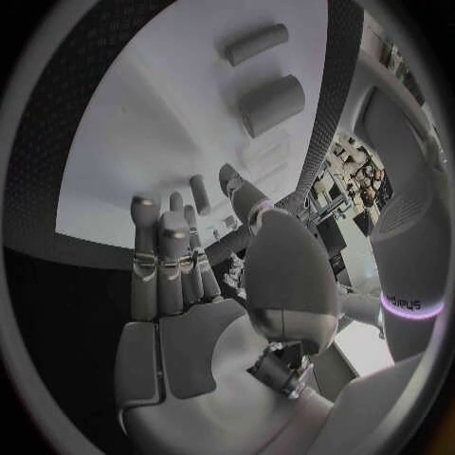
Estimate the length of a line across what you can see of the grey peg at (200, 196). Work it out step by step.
Real size: about 4.8 cm
Edges: (194, 175), (205, 214)
Size in the image = sqrt((205 - 194)^2 + (214 - 175)^2) = 41 px
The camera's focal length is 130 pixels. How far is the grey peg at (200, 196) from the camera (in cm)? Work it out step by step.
Depth = focal length * real size / size in the image = 130 * 4.8 / 41 = 15.2 cm
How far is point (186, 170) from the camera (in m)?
0.15
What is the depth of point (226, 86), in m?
0.09
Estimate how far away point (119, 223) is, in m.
0.16
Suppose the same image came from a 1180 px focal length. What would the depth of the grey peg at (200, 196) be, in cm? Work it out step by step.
Depth = focal length * real size / size in the image = 1180 * 4.8 / 41 = 138.1 cm
